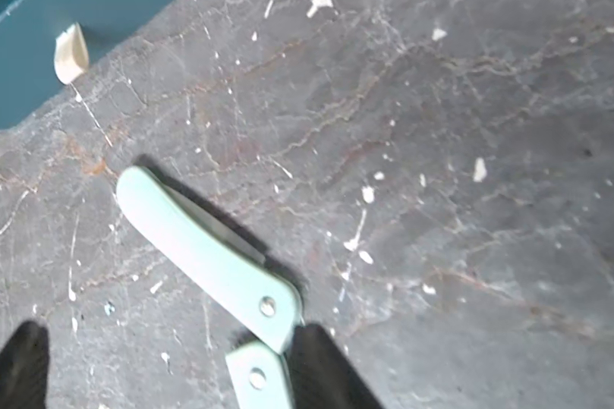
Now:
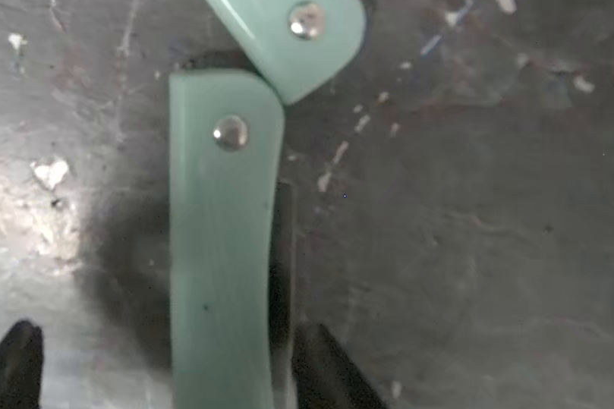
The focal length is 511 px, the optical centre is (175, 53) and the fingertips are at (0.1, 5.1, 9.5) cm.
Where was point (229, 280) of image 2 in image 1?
out of view
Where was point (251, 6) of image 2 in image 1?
[243, 308]
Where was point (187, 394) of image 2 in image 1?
out of view
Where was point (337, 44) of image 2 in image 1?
[283, 315]
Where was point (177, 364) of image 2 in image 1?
out of view
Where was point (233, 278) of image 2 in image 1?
out of view
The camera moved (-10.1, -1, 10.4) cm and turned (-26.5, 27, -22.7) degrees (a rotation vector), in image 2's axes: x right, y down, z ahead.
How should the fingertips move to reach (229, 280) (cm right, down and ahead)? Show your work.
Match in image 1: out of view, so can't triangulate
Estimated depth: about 10.2 cm
Right of the camera: about 1.1 cm
Down from the camera: about 4.2 cm
From the fingertips = (right, down, depth) - fingertips = (1.1, 4.2, 10.2) - (0.1, 5.1, 9.5) = (1.0, -0.9, 0.7) cm
Between the fingers? maybe
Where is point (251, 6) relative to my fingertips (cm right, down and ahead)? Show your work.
Match in image 1: (243, 308)
Lens distortion: small
Without the rotation = (243, 308) rotated by (26.5, -27, 22.7) degrees = (-54, 22)
Disparity in x = -54 - 251 = -305 px
Pixels from centre = -54 - 175 = -229 px
Depth = (focal length * move right - pixels from centre * move ahead) / disparity = (511 * (-10.1) - (-229) * 10.4) / (-305) = (-5161.1 - (-2381.6)) / (-305) = -2779.5 / (-305) = 9.1 cm
Right of the camera = (x - centre x) * depth / focal length = (251 - 175) * 9.1 / 511 = 1.4 cm
Down from the camera = (y - centre y) * depth / focal length = (6 - 53) * 9.1 / 511 = -0.8 cm
From the fingertips = (right, down, depth) - fingertips = (1.4, -0.8, 9.1) - (0.1, 5.1, 9.5) = (1.3, -5.9, -0.4) cm
Between the fingers? no
